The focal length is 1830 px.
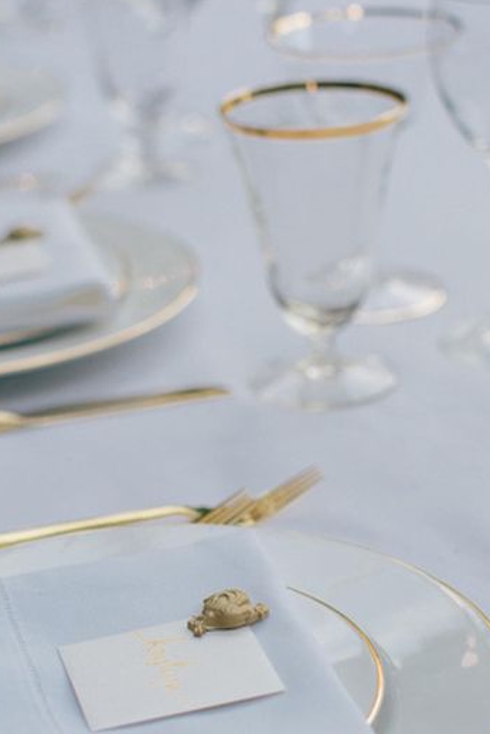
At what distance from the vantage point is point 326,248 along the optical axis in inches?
40.8

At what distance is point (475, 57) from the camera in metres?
1.10

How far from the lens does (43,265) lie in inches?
46.4

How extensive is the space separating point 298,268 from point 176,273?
0.18 metres

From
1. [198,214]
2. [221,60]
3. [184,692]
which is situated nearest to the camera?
[184,692]

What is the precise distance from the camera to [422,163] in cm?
152

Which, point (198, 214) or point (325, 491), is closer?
point (325, 491)

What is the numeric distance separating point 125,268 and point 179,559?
45cm

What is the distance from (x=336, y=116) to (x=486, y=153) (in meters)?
0.15

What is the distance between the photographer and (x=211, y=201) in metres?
1.46

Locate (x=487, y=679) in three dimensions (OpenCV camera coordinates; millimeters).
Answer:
(97, 125, 729)

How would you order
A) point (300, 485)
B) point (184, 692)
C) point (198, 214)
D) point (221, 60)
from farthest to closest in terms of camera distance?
point (221, 60)
point (198, 214)
point (300, 485)
point (184, 692)

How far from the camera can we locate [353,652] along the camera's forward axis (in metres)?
0.75

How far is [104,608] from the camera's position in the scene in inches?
30.6

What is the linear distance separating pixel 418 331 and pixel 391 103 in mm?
193

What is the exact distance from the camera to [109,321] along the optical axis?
1162 millimetres

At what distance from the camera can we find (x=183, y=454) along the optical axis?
103cm

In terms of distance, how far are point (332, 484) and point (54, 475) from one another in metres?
0.15

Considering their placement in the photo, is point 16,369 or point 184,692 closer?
point 184,692

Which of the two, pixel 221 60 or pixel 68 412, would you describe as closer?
pixel 68 412

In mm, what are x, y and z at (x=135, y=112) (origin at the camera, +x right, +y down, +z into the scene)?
(-89, -207, 1500)

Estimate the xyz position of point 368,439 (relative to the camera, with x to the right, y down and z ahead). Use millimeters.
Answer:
(70, 41, 1042)

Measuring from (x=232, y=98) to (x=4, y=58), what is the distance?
0.85 meters
